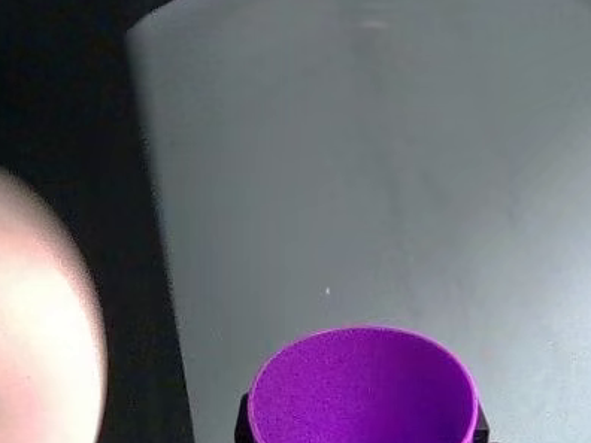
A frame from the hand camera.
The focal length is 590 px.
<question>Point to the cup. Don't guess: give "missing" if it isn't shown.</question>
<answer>(x=363, y=428)</answer>
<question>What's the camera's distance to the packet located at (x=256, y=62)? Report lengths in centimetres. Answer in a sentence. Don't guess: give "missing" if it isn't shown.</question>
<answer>missing</answer>
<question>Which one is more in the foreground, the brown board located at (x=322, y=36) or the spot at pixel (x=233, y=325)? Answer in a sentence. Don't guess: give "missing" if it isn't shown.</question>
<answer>missing</answer>
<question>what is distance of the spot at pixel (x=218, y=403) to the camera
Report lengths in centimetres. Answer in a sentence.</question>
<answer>The depth is 76.4 cm.</answer>
